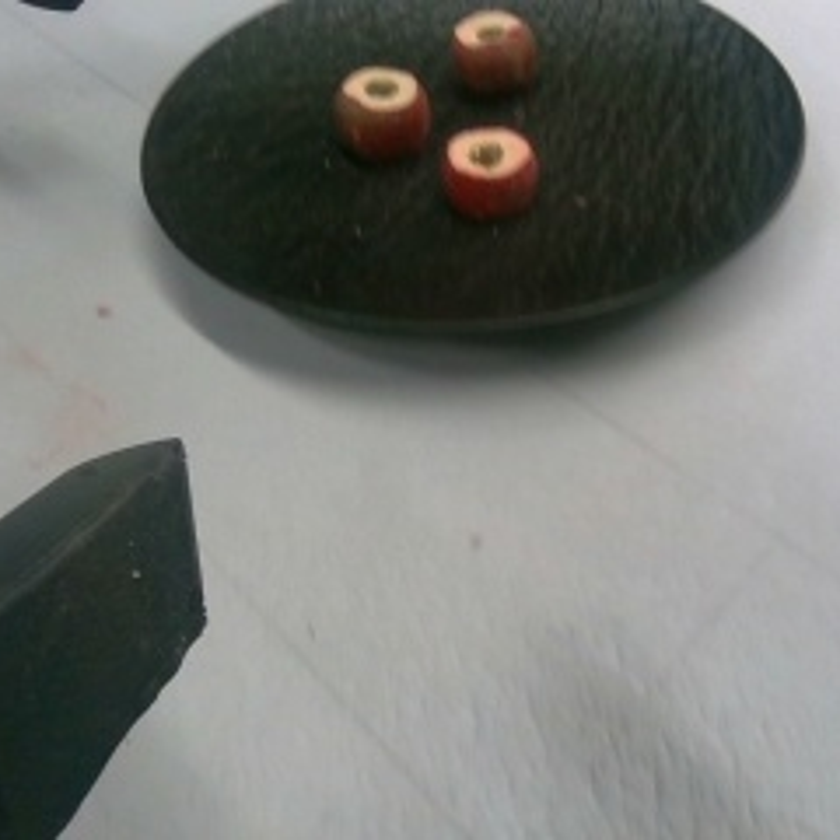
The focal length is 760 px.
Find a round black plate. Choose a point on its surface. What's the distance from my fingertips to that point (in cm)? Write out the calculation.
Where the fingertips would meet: pixel (563, 463), depth: about 11.2 cm
Round black plate: pixel (659, 113), depth: about 25.5 cm
Ahead = object depth - fingertip depth = 25.5 - 11.2 = 14.3 cm
Right of the fingertips: about 4.4 cm
Down from the fingertips: about -10.9 cm
Distance = sqrt(ahead^2 + right^2 + down^2) = sqrt(14.3^2 + 4.4^2 + (-10.9)^2) = 18.5 cm
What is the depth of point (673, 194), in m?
0.225
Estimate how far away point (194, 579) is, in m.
0.085
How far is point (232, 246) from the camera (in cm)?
21.1
